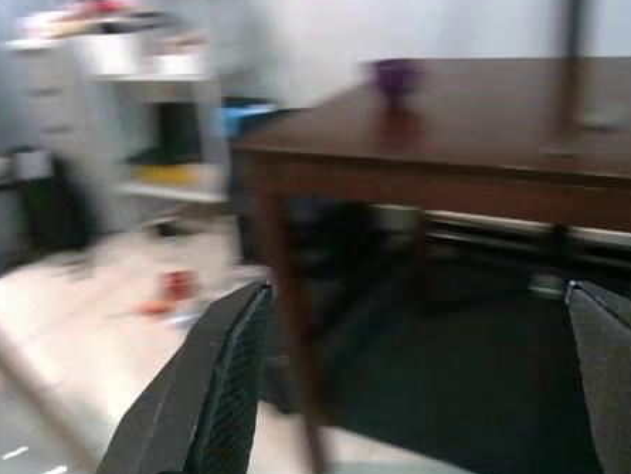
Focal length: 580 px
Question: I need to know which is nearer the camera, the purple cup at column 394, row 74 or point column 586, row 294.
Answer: Point column 586, row 294

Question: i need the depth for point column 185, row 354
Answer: 85 millimetres

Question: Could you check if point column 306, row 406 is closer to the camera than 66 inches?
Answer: Yep

